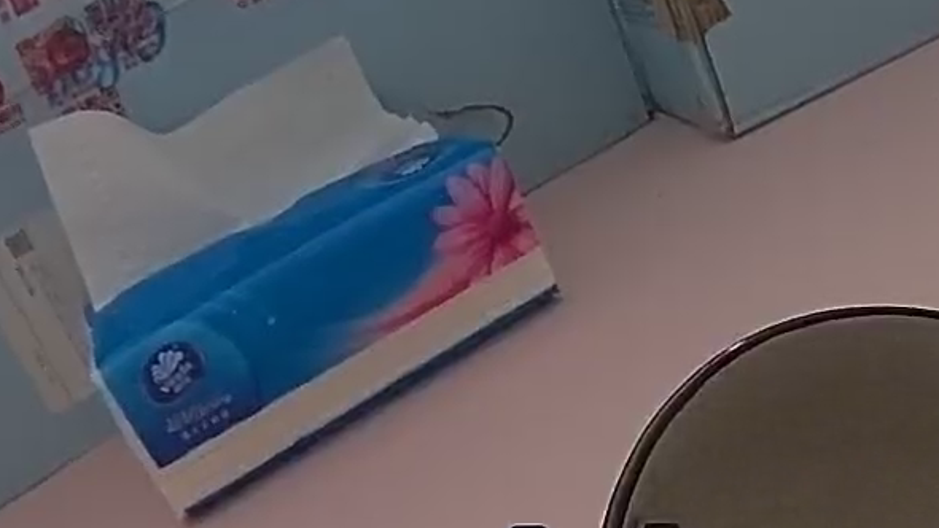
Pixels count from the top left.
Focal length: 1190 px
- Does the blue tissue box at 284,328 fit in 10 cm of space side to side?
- yes
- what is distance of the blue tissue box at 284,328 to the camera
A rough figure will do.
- roughly 38 cm
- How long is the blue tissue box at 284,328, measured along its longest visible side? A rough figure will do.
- roughly 16 cm
